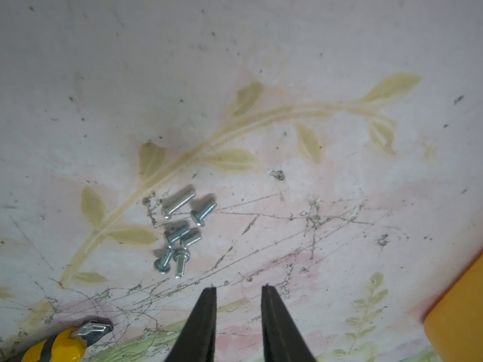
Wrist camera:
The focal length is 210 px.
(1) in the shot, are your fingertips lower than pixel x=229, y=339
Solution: No.
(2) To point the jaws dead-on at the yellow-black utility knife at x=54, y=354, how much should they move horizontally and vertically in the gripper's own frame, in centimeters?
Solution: Shift 14.2 centimeters left and 9.4 centimeters down.
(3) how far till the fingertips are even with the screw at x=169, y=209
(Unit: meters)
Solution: 0.043 meters or so.
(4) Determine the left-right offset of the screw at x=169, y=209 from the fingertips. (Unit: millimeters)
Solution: About 42 millimeters left, I think.
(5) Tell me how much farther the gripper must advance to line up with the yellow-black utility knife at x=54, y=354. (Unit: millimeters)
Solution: 24 millimeters in the pointing direction.
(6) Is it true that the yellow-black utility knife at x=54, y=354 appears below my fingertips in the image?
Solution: Yes.
